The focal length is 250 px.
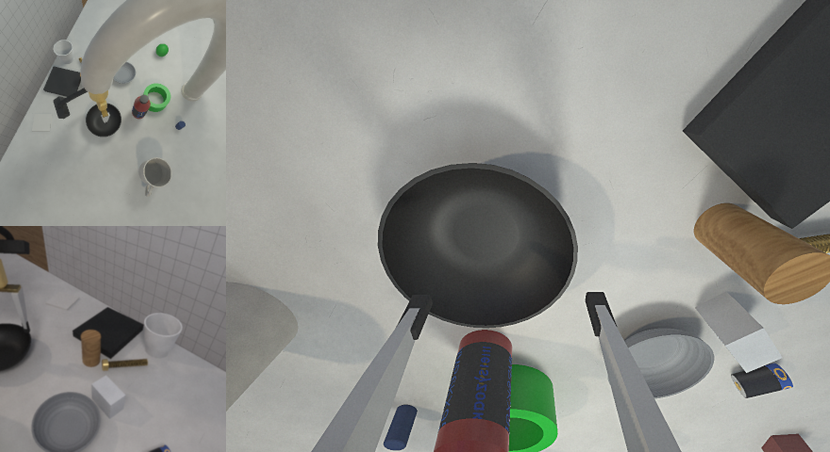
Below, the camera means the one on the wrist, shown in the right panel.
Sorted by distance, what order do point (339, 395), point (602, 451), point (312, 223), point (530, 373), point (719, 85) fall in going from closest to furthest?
point (719, 85)
point (312, 223)
point (530, 373)
point (339, 395)
point (602, 451)

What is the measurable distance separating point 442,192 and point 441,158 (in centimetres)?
2.5

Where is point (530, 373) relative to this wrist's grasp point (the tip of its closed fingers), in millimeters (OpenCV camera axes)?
(14, 131, 150)

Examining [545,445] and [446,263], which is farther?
[545,445]

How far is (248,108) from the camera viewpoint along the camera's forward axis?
16.6cm

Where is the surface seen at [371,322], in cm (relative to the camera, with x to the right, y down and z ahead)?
(-16.1, 10.0, 26.2)

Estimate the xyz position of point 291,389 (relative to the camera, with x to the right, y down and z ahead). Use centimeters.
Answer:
(-29.3, 20.4, 31.4)

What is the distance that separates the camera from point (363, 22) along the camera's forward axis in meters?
0.147

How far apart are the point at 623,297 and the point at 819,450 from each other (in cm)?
53.4

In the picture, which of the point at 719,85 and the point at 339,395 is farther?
the point at 339,395

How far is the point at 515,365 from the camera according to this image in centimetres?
29.9

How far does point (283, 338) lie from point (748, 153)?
41.9cm

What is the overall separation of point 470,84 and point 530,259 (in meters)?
0.138

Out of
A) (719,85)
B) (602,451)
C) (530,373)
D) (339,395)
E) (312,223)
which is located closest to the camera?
(719,85)

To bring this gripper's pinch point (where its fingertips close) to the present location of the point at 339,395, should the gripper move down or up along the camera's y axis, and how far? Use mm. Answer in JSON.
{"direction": "down", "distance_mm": 175}

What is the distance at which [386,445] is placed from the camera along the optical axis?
305mm

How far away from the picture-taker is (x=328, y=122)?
0.172m

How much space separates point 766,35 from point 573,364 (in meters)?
0.332

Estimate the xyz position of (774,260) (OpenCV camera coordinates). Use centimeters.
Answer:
(14.7, 2.1, 15.1)

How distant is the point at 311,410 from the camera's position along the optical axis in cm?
33.6

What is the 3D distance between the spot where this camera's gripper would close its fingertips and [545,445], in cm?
26.5

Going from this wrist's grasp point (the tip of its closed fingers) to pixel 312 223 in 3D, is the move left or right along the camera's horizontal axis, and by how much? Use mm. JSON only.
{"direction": "left", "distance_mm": 165}

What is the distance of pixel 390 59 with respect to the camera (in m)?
0.156

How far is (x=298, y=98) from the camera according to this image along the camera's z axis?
0.164m

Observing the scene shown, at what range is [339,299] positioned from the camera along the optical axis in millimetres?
247

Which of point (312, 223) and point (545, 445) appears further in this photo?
point (545, 445)

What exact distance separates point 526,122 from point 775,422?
561 mm
